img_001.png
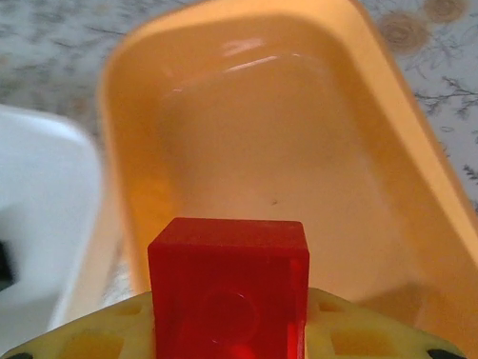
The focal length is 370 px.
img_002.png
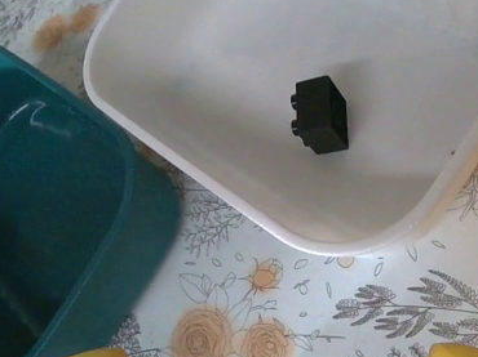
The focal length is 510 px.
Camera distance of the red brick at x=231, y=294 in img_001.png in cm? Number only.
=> 6.8
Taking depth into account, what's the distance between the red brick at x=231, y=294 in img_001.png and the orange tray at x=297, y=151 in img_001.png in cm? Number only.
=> 19.6
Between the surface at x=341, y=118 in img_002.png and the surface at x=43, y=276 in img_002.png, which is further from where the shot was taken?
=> surface at x=43, y=276 in img_002.png
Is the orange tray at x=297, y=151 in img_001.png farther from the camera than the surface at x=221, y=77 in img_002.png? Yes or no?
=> No
